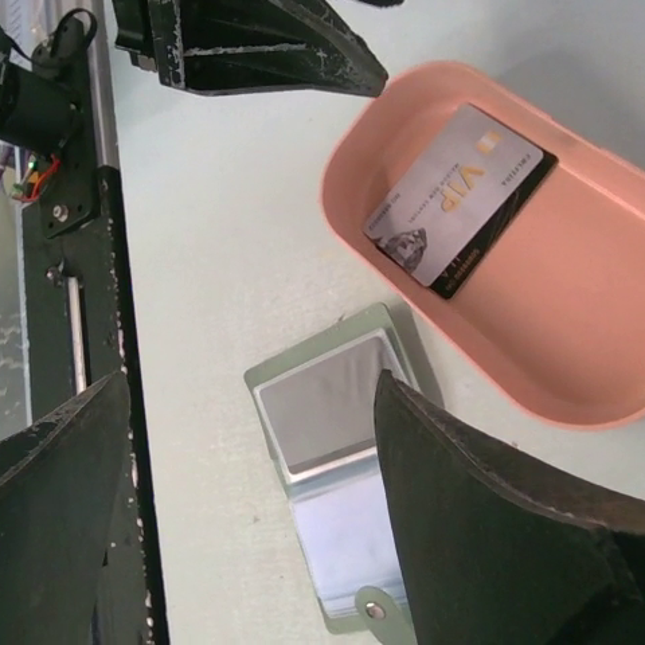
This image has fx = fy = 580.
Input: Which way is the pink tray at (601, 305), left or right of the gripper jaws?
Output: Right.
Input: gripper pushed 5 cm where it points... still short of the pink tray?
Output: Yes.
